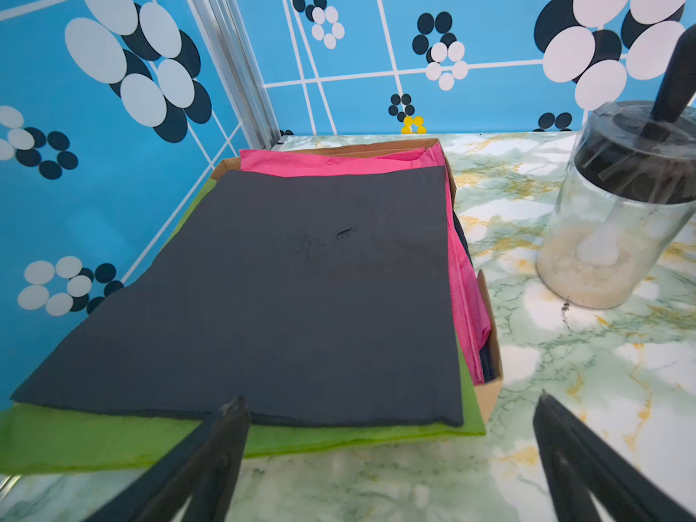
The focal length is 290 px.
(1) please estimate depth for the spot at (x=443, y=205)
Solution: 0.205 meters
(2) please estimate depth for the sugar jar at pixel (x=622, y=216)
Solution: 0.133 meters
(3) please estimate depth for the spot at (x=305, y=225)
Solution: 0.220 meters
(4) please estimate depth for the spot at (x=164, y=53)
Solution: 0.341 meters
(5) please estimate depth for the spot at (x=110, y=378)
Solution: 0.154 meters
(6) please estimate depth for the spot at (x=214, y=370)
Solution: 0.148 meters
